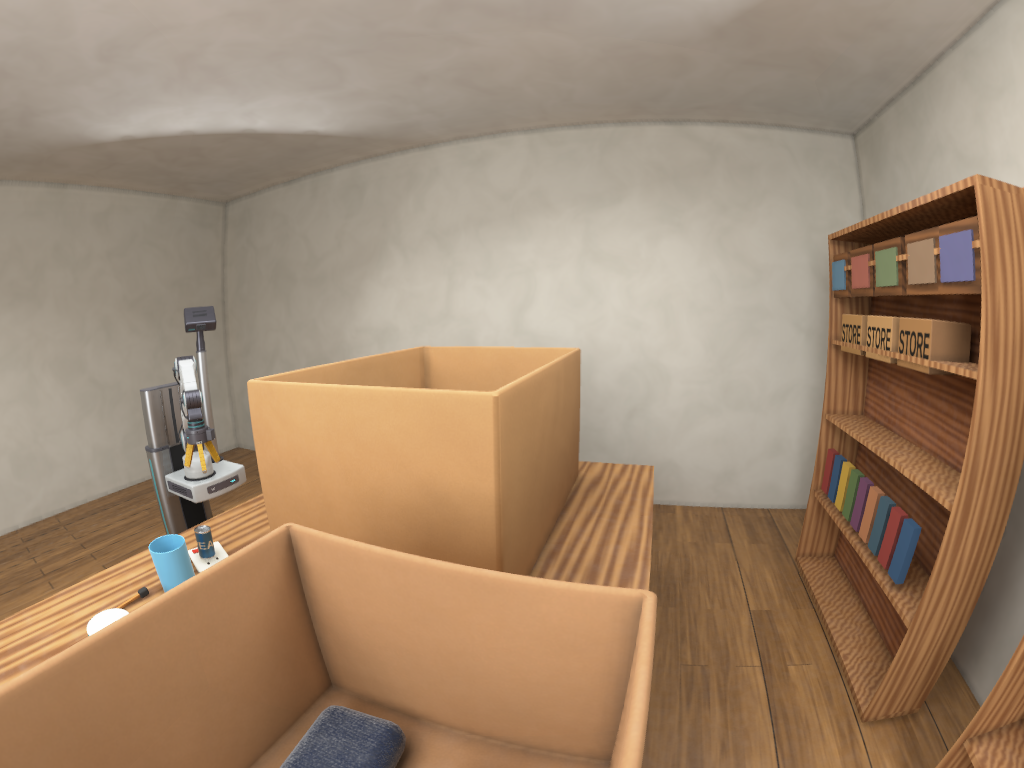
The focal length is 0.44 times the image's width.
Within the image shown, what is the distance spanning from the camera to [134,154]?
236.3cm

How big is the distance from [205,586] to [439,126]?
344.5cm

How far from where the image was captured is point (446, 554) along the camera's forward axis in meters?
1.03

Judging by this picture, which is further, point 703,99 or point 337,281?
point 337,281

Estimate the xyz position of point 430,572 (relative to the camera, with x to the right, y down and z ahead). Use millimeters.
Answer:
(-118, 274, 604)

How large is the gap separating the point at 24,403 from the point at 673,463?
5.58m

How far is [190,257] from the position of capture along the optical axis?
3.96 meters

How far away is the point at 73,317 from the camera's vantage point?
2670 mm

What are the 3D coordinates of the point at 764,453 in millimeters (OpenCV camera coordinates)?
(1944, 535, 3049)

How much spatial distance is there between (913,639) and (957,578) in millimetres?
270

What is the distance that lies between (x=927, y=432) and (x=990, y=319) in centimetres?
86.6

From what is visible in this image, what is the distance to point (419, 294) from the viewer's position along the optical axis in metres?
3.71

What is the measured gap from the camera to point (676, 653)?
1.72 metres

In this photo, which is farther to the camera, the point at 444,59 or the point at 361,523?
the point at 444,59

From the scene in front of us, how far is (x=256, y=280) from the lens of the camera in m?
4.29

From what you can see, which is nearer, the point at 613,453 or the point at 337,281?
the point at 613,453

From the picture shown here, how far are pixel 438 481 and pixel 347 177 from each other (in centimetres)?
377.5

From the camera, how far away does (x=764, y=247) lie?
2.82m

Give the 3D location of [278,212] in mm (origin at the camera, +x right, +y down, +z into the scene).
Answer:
(-2475, -1818, 4069)

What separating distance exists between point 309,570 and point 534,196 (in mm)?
3188

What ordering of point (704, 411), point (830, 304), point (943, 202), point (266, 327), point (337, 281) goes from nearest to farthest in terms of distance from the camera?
point (943, 202) < point (830, 304) < point (704, 411) < point (337, 281) < point (266, 327)

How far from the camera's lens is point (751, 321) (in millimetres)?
2940

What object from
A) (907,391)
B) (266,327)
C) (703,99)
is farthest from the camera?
(266,327)
